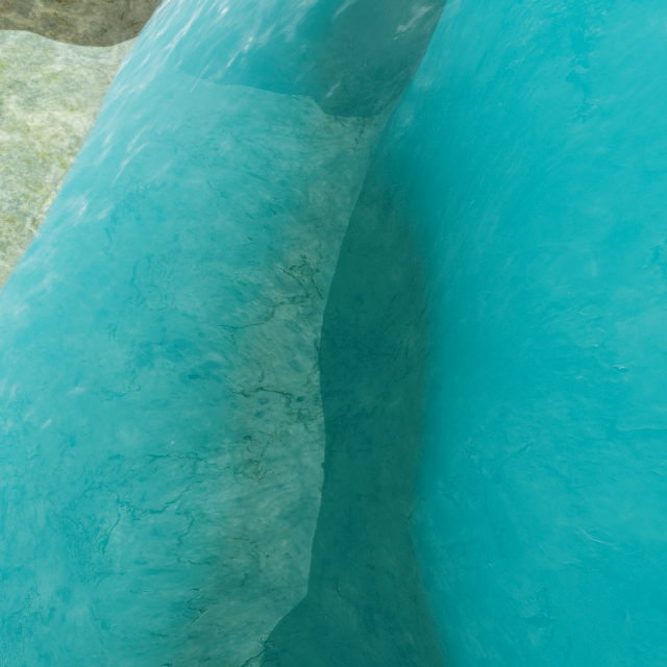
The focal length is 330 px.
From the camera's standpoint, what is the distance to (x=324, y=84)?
1312 centimetres

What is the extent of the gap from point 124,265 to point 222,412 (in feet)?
16.3

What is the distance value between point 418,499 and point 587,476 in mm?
3629

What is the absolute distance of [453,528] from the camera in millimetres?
4820

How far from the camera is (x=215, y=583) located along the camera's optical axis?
8102 mm

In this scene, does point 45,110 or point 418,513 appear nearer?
point 418,513

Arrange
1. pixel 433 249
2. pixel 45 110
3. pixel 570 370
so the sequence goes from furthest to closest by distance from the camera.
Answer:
1. pixel 45 110
2. pixel 433 249
3. pixel 570 370

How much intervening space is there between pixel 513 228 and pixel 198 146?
32.2 feet

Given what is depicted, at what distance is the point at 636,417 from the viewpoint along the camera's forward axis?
10.1 feet

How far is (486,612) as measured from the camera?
4.03m

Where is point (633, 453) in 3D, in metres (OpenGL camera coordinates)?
(2.75, -1.10, -3.06)

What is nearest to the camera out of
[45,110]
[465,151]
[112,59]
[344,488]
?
[465,151]

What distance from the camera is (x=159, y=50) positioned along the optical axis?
37.7ft

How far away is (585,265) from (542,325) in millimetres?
772

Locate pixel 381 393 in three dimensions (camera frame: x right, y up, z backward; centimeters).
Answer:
(142, -175, -977)

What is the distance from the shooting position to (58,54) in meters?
10.9

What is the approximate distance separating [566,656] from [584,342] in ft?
10.0

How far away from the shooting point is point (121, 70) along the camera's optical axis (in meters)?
11.0

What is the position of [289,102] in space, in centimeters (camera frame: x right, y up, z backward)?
(-162, 846, -1223)

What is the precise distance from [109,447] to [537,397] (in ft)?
30.0

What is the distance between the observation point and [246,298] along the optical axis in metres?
10.2

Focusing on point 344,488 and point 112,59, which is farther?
point 112,59
